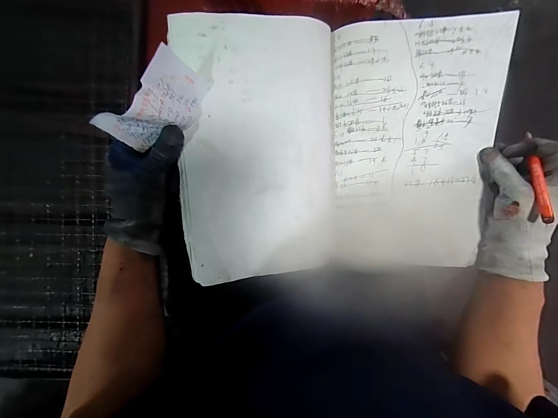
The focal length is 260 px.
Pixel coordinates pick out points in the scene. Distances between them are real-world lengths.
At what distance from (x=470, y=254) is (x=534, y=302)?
0.243 feet

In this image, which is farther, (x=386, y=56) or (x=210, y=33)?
(x=386, y=56)

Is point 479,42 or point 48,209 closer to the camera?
point 479,42

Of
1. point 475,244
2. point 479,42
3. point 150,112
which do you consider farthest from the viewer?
point 475,244

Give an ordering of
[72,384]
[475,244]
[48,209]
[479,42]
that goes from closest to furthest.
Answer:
[72,384] → [479,42] → [475,244] → [48,209]

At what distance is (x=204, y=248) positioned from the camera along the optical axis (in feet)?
0.980

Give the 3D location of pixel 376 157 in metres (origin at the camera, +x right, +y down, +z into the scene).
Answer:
(0.123, -0.065, 0.335)

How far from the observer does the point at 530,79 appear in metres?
0.839

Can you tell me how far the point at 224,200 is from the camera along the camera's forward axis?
0.989 feet

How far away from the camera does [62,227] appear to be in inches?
25.51

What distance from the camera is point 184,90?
0.269m

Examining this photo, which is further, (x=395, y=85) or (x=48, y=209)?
(x=48, y=209)

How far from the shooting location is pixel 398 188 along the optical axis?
0.338m

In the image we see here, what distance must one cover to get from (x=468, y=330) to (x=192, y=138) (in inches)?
15.36

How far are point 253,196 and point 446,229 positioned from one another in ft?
0.814

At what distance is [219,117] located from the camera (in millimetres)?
291

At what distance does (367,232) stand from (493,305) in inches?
6.24

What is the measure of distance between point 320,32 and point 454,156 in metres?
0.220

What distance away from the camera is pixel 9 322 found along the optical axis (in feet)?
2.082

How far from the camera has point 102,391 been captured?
26.6cm

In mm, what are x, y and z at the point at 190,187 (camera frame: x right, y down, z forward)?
(-98, -24, 291)

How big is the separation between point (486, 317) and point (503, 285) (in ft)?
0.140

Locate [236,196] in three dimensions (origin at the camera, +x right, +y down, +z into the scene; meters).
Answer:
(-0.049, -0.015, 0.307)
